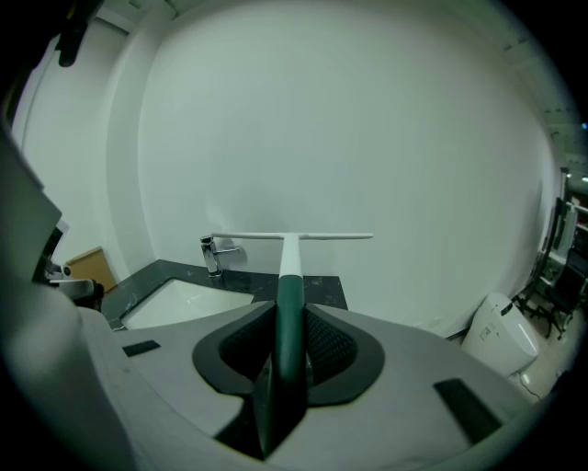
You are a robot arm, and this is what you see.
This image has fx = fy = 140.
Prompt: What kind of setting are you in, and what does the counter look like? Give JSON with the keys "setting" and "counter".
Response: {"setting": "indoor room with pale walls and a sink area", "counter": "dark, stone-like top with a white basin"}

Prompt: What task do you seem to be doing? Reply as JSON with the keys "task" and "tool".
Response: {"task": "apparently wiping or cleaning around a sink area", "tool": "T-shaped squeegee-like tool"}

Prompt: Judging by depth only, is the point at (204, 183) nearer to the viewer than the squeegee at (290, 254)? (yes/no)
Response: No.

Prompt: For this image, is the point at (275, 320) less than 7.1 inches away from the camera? (yes/no)
Response: Yes.

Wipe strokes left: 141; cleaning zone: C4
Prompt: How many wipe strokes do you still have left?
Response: I have 141 wipe strokes left.

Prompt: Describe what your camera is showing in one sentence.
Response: A gripper holds a T-shaped tool with a dark green handle and a white head in front of a pale wall, with a sink and a chrome faucet set in a dark countertop behind it, and a white toilet-like fixture off to the right.

